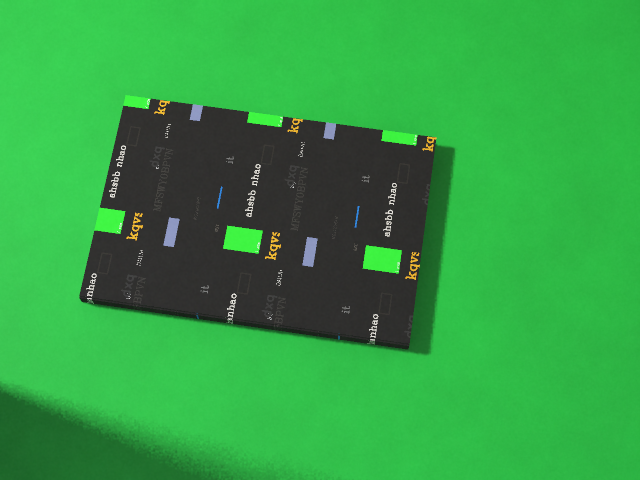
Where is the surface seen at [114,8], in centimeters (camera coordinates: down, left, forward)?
(-15.2, 13.5, 78.5)

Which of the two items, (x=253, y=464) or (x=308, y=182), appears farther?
(x=308, y=182)

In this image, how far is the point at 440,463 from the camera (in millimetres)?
681

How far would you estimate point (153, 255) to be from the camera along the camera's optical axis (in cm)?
71.5

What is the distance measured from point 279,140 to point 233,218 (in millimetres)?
59

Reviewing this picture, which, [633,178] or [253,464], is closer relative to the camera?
[253,464]

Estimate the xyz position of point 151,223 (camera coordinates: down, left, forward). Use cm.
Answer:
(-1.0, 10.2, 72.2)

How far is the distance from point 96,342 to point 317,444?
0.473ft

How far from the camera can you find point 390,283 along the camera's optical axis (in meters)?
0.709

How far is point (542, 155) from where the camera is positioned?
0.747 metres

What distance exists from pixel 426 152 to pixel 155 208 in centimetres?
17.0

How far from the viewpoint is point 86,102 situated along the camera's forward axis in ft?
2.497

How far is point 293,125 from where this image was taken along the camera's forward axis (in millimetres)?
745

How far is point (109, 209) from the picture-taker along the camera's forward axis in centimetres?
72.6

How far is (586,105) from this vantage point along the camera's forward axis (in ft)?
2.490

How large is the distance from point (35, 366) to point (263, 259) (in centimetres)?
14.8

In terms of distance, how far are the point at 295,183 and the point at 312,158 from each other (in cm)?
2.0

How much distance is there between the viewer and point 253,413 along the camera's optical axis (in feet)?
2.269

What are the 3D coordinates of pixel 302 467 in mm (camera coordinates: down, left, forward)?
(130, 10, 681)

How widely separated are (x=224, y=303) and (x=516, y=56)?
0.820 ft
